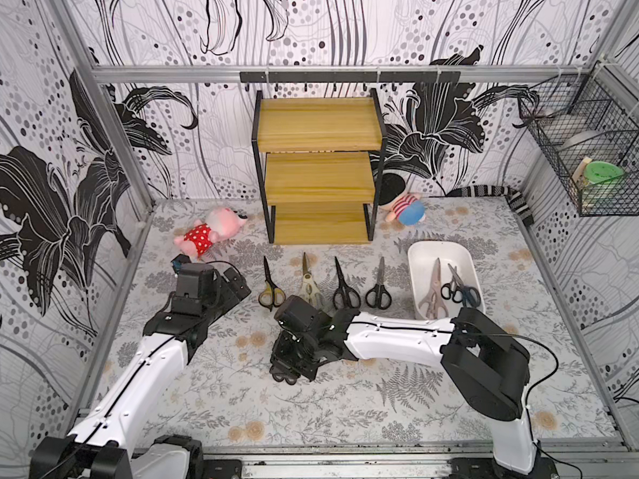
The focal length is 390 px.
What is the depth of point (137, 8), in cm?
83.9
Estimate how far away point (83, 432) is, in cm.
43.0
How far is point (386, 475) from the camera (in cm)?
76.2
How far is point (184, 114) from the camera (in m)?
1.040
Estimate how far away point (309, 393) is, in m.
0.863
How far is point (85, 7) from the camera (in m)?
0.835
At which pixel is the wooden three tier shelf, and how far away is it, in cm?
(318, 157), 113.4 cm
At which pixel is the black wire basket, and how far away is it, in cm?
(611, 155), 91.2 cm
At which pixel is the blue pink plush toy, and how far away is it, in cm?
(409, 210), 113.8 cm
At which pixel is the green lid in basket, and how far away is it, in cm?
(596, 172), 81.0 cm
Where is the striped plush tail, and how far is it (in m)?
(515, 197), 1.234 m
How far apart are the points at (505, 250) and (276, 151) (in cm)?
71.6
